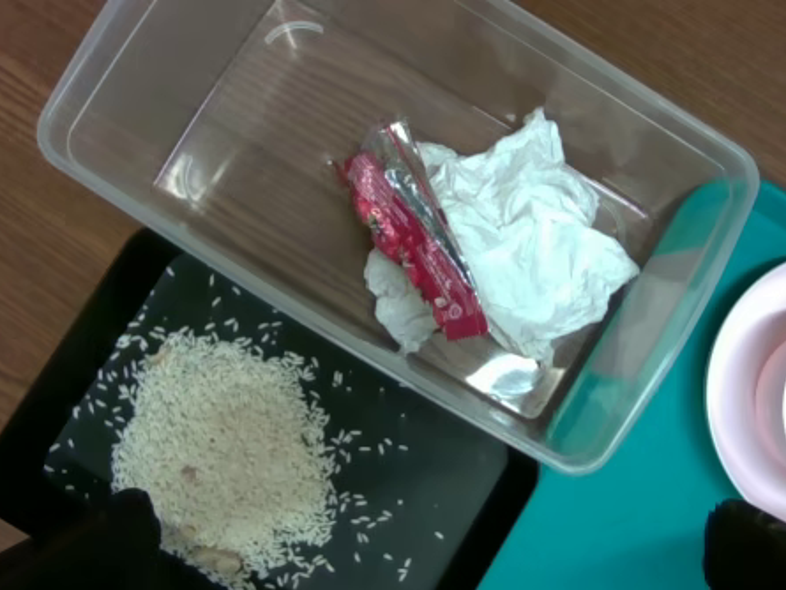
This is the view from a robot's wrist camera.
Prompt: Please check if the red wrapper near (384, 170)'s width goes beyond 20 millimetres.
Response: yes

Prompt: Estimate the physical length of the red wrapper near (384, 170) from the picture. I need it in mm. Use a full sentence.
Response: A ruler laid along the red wrapper near (384, 170) would read about 125 millimetres.

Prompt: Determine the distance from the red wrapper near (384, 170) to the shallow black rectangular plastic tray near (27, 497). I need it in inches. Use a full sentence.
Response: The vector from the red wrapper near (384, 170) to the shallow black rectangular plastic tray near (27, 497) has a length of 11.1 inches.

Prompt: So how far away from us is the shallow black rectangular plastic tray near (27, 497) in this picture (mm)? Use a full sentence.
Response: Relative to the camera, the shallow black rectangular plastic tray near (27, 497) sits at a depth of 332 millimetres.

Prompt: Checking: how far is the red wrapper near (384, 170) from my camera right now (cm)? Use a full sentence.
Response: The camera is separated from the red wrapper near (384, 170) by 32.2 centimetres.

